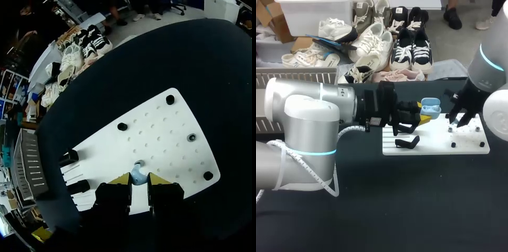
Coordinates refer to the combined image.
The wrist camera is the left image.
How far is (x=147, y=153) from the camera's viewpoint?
15.2cm

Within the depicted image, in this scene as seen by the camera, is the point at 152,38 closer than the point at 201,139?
No

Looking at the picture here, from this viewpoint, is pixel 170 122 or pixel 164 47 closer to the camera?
pixel 170 122

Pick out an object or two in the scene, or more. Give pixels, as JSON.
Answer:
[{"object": "small pale blue earbud", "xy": [137, 173]}]

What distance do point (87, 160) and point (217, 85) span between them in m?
0.267

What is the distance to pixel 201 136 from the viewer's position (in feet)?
0.409

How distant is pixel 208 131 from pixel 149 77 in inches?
5.21

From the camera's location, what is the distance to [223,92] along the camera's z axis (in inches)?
4.79

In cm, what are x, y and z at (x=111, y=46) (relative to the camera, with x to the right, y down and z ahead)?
(-11.0, -49.4, 56.3)

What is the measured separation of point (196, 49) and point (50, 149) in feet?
1.457

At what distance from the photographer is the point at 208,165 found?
114 millimetres

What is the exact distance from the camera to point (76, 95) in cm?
24.7

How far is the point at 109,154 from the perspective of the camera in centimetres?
17.6

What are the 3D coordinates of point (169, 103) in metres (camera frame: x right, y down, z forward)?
(0.061, -0.032, 0.144)

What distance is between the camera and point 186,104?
5.72 inches

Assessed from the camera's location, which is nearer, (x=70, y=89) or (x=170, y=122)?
(x=170, y=122)

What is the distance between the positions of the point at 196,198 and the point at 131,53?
0.299m

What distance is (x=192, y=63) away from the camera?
0.149 meters
